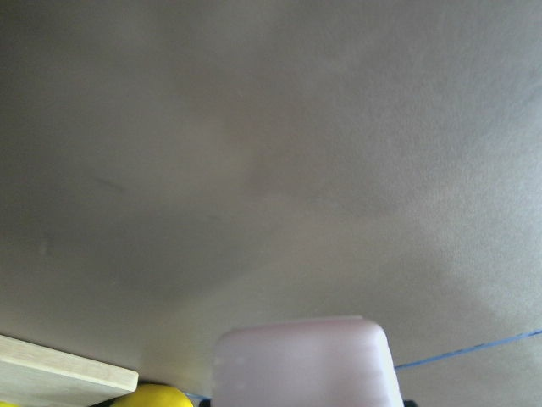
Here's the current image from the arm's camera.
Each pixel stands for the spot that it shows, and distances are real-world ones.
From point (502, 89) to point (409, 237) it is 0.092 metres.
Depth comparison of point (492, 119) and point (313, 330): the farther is point (492, 119).
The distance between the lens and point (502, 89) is 0.136 metres.
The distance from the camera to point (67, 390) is 0.339 metres.
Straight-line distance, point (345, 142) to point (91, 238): 0.133 metres.
